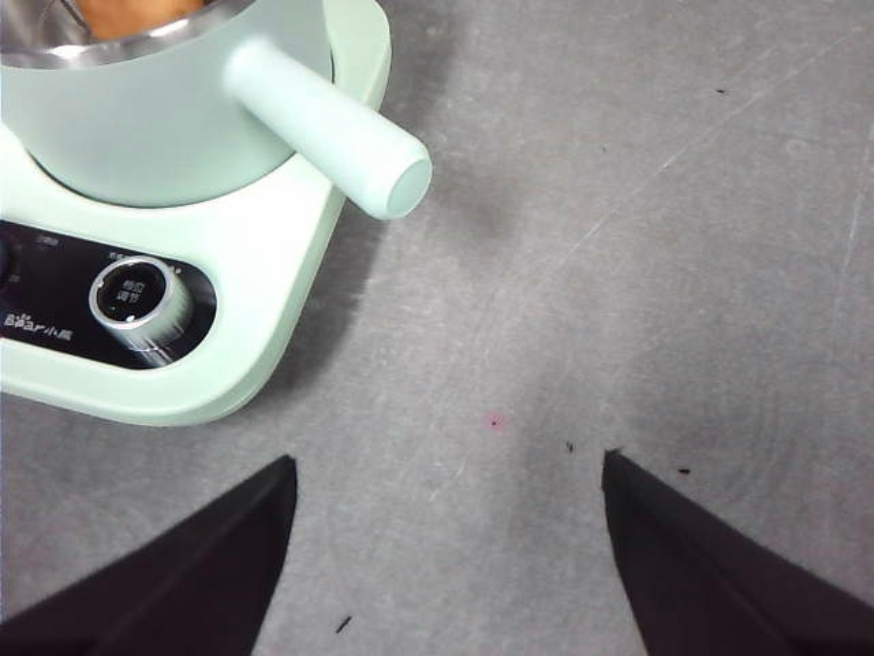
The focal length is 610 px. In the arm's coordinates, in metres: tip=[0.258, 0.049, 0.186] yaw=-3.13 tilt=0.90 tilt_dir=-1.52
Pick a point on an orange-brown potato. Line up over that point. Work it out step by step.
Orange-brown potato: pixel (104, 23)
Spot straight below the gripper: (465, 589)
Offset right in the picture ≈ -0.142 m
Offset up in the picture ≈ 0.194 m
Picture right, in the arm's axes = (cos(yaw), sin(yaw)) = (cos(-3.13), sin(-3.13)) = (-1.000, -0.012)
Picture up, in the arm's axes = (-sin(yaw), cos(yaw)) = (0.012, -1.000)
Move = offset right * picture right + offset up * picture up = -0.142 * (-1.000, -0.012) + 0.194 * (0.012, -1.000) = (0.144, -0.192) m
New position = tip + move = (0.258, 0.049) + (0.144, -0.192) = (0.402, -0.143) m
Distance to move = sqrt(0.144^2 + (-0.192)^2) = 0.240 m
Lined up before moving (within 0.02 m)? 0.240 >= 0.02, so no
